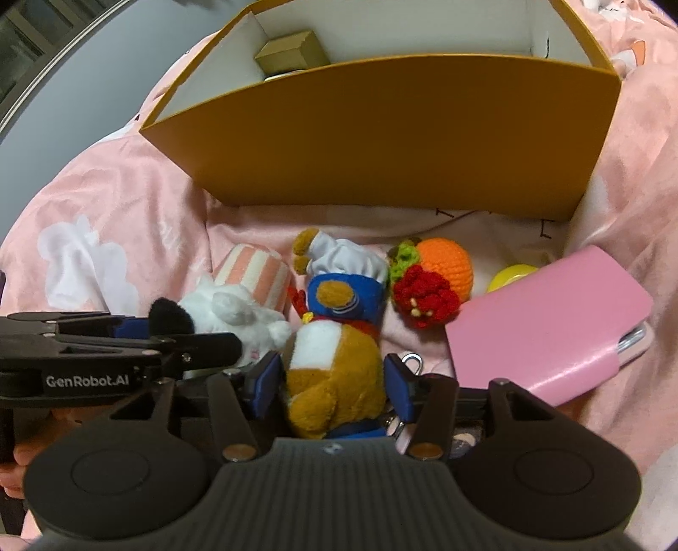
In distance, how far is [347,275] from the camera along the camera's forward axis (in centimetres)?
16.5

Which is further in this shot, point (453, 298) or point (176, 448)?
point (453, 298)

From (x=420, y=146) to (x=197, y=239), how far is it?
19.2 cm

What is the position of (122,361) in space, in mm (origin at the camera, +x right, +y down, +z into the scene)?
(-76, 28, 95)

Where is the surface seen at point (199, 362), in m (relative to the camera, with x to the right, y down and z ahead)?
(-0.064, 0.037, 0.140)

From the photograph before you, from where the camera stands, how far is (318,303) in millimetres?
151

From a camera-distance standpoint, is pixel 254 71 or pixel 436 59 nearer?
pixel 436 59

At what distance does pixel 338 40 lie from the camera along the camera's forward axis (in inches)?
10.88

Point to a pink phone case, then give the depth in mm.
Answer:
[551, 321], 119 mm

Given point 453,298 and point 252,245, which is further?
point 252,245

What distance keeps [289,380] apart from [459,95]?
0.456ft

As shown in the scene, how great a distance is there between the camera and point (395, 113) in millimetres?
132

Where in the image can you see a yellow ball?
(511, 276)

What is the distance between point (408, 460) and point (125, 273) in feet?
0.856

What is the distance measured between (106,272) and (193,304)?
0.136 meters

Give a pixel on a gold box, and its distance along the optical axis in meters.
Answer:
[293,53], 0.261 meters

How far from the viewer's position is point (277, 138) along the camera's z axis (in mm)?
171

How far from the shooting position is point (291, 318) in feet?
0.674

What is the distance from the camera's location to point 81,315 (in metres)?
0.158

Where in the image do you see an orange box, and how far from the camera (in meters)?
(381, 140), 0.153 meters

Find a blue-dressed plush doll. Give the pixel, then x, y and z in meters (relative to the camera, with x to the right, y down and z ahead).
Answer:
(343,284), at (0.005, -0.001, 0.145)

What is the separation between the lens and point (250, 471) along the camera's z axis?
5.0cm
